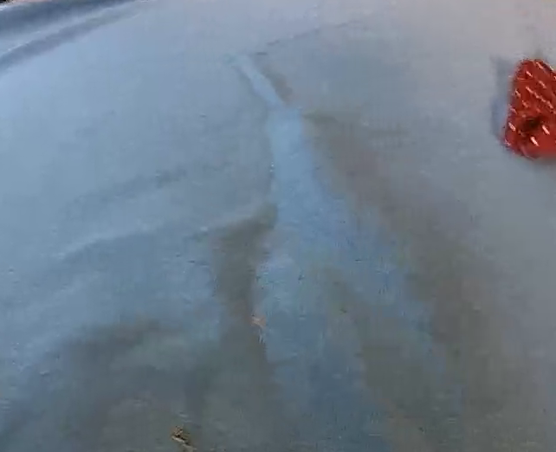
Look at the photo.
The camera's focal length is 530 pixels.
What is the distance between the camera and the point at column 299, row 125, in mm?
267
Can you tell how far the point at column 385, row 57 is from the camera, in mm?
311
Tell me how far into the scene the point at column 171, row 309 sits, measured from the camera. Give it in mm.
193
